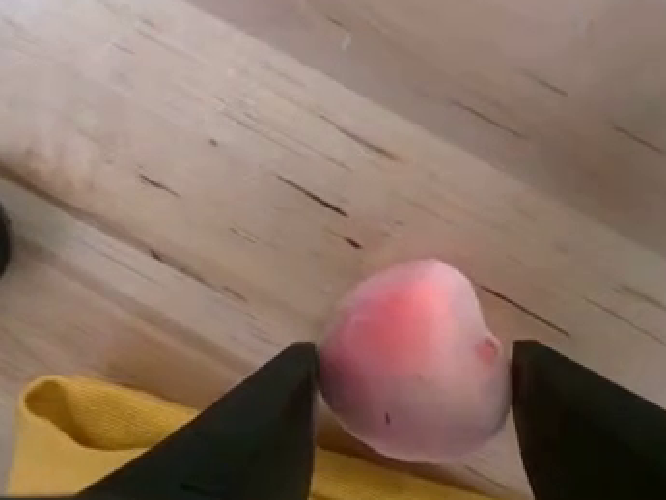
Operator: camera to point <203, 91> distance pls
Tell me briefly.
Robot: From the viewpoint of this photo, point <203, 91> is 0.115 m away.
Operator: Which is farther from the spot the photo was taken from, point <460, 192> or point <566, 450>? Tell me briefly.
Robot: Between point <566, 450> and point <460, 192>, the one that lies farther from the camera is point <460, 192>.
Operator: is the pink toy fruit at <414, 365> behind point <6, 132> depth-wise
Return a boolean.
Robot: false
